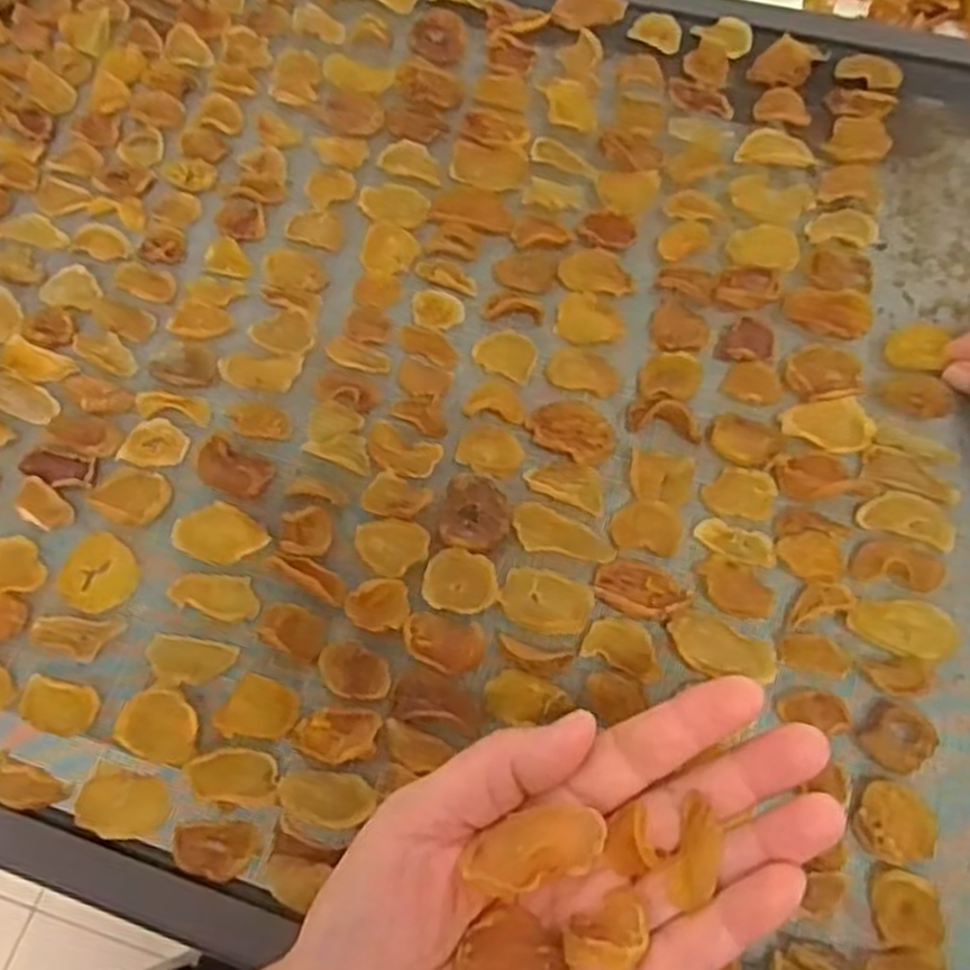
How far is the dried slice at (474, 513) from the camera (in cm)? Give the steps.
Endpoints: (473, 474), (473, 552)
True size ≈ 3.2 cm
Size in pixels = 552 − 474 = 78 px
Focal length ≈ 850 px
Distance = focal length × true size / size in pixels = 850 × 3.2 / 78 = 34.9 cm
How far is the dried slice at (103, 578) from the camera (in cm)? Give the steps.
Endpoints: (59, 574), (139, 573)
True size ≈ 3.2 cm
Size in pixels = √((139 − 59)² + (574 − 573)²) = 80 px
Distance = focal length × true size / size in pixels = 850 × 3.2 / 80 = 34.0 cm
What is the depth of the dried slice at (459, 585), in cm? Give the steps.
Endpoints: (421, 586), (498, 586)
True size ≈ 3.0 cm
Size in pixels = 498 − 421 = 77 px
Distance = focal length × true size / size in pixels = 850 × 3.0 / 77 = 33.1 cm
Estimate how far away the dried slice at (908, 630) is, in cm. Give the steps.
Endpoints: (846, 618), (957, 639)
True size ≈ 4.4 cm
Size in pixels = √((957 − 846)² + (639 − 618)²) = 113 px
Distance = focal length × true size / size in pixels = 850 × 4.4 / 113 = 33.1 cm
